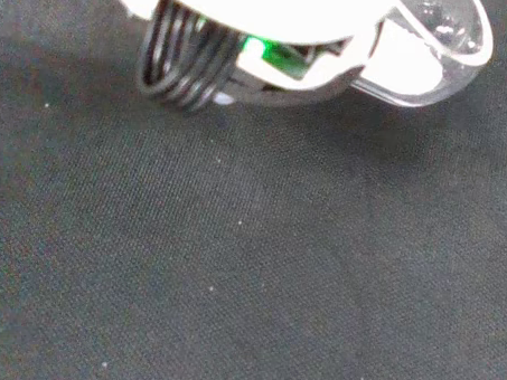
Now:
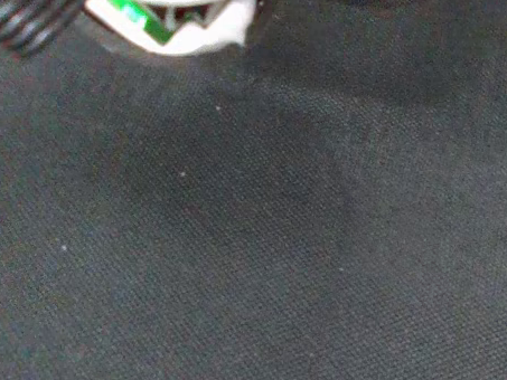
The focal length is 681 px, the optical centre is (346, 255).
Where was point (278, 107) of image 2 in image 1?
[295, 220]
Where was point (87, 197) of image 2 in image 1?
[124, 312]
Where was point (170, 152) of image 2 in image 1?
[199, 266]
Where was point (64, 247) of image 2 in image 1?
[104, 363]
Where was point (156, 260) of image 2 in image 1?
[190, 373]
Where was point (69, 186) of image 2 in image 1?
[106, 302]
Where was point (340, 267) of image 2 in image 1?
[360, 373]
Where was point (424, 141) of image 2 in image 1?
[429, 249]
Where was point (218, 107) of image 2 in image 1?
[241, 221]
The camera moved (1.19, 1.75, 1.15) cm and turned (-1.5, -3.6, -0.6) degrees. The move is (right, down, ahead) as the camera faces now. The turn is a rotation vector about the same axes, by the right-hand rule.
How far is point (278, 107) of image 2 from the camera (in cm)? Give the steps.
Same point in image 1: (295, 220)
Lens distortion: small
Corrected for the turn = (295, 220) rotated by (1.5, 3.6, 0.6) degrees = (338, 202)
Parallax in y = 202 - 107 = 95 px
Pixels from centre = 202 - 255 = -53 px
Depth = (focal length × move down - pixels from centre × move ahead) / parallax = (681 × 1.75 - (-53) × 1.15) / 95 = (1191.75 - (-60.95)) / 95 = 1252.7 / 95 = 13.2 cm
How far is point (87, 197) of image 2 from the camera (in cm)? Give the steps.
Same point in image 1: (124, 312)
Lens distortion: small
Corrected for the turn = (124, 312) rotated by (1.5, 3.6, 0.6) degrees = (170, 291)
Parallax in y = 291 - 197 = 94 px
Pixels from centre = 291 - 255 = 36 px
Depth = (focal length × move down - pixels from centre × move ahead) / parallax = (681 × 1.75 - 36 × 1.15) / 94 = (1191.75 - 41.4) / 94 = 1150.35 / 94 = 12.2 cm
